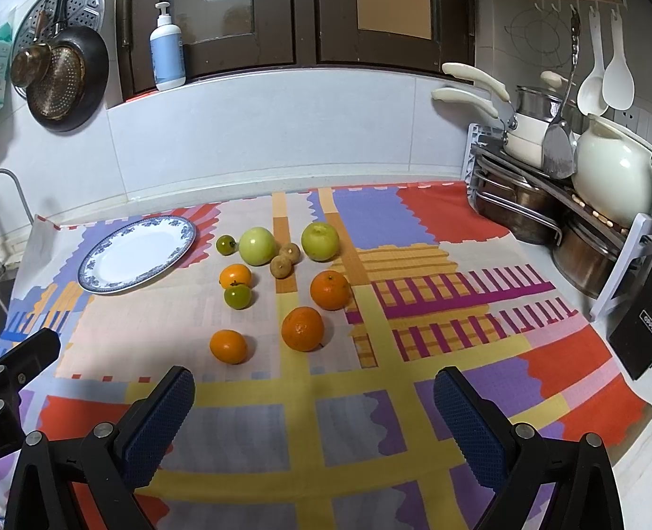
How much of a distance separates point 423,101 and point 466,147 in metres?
0.128

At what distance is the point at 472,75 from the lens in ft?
1.250

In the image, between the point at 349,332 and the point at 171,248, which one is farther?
the point at 171,248

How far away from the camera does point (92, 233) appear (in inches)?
18.23

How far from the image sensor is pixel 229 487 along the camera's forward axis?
15.3 cm

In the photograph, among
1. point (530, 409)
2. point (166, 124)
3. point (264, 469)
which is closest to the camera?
point (264, 469)

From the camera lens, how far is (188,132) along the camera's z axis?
0.451m

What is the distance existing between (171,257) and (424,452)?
0.387m

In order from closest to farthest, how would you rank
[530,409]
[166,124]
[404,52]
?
[530,409], [166,124], [404,52]

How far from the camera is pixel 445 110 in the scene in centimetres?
49.0

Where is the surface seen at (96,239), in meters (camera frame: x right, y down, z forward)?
(-0.461, -0.060, 0.451)

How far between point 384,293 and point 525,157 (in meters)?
0.352

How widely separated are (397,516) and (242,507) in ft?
0.350

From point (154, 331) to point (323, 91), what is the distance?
1.501 ft

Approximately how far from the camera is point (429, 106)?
484 millimetres

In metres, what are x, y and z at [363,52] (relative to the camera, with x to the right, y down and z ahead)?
(0.078, -0.422, 0.460)

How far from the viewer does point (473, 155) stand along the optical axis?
509mm

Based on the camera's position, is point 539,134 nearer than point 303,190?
Yes

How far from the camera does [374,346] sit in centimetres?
26.8

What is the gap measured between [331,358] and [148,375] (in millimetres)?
181

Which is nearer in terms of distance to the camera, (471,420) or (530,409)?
(471,420)

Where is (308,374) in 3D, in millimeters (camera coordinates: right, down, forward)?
(-15, 96, 241)

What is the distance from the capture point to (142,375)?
228 mm
